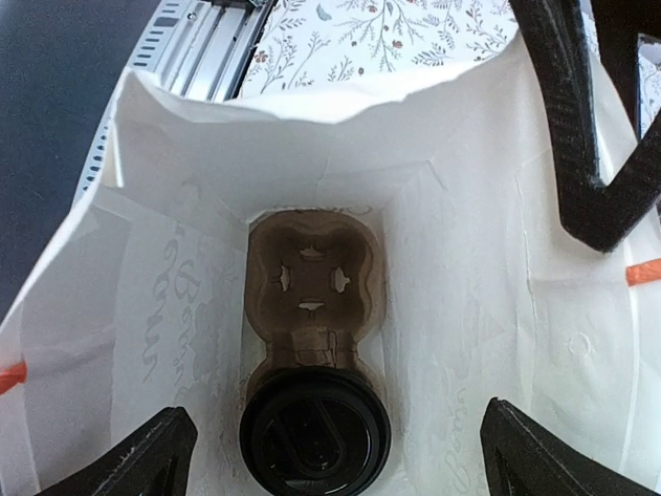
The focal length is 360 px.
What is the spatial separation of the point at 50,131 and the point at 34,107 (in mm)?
51

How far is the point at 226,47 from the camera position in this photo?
1.064 feet

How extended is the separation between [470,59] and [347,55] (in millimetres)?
150

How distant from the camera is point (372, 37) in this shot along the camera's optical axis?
0.345 m

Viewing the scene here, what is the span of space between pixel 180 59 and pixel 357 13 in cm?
20.3

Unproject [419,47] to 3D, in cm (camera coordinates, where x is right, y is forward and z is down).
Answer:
(10.0, 35.0, -22.5)

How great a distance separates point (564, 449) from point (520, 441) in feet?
0.047

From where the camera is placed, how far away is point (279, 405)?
0.183 metres

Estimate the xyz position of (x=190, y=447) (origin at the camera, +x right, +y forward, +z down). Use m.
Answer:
(-0.046, 0.098, 0.065)

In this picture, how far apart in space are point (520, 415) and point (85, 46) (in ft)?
1.624

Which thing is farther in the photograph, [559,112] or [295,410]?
[295,410]

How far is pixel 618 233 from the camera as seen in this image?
61 mm

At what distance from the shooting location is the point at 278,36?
0.332m

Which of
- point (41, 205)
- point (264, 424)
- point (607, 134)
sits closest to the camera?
point (607, 134)

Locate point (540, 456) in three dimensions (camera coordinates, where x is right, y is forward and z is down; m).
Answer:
(0.049, 0.064, 0.049)

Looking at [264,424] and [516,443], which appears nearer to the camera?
[516,443]

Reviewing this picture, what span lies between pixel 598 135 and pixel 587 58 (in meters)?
0.019

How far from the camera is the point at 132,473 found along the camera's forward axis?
0.063 metres

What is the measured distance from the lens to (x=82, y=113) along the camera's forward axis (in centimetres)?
30.0

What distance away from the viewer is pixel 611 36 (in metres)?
0.073

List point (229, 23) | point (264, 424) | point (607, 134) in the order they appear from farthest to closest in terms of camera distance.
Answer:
point (229, 23)
point (264, 424)
point (607, 134)

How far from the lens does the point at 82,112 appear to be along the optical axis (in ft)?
0.984

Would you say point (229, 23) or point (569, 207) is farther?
point (229, 23)
